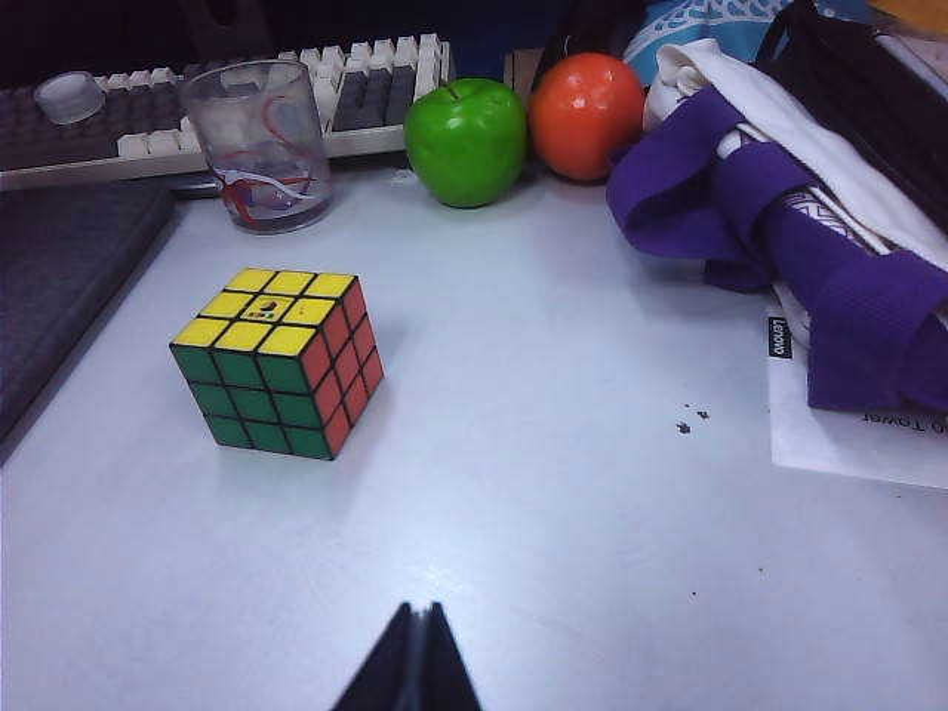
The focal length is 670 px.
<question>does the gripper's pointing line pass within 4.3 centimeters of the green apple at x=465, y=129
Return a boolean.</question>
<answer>True</answer>
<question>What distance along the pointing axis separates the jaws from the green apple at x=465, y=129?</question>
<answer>0.356 meters.</answer>
